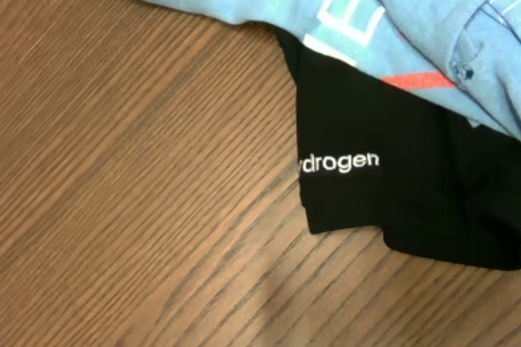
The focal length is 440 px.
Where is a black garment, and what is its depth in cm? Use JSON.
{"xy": [412, 172], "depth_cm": 21.5}
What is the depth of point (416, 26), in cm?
20.6
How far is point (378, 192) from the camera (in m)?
0.218
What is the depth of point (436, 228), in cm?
21.5
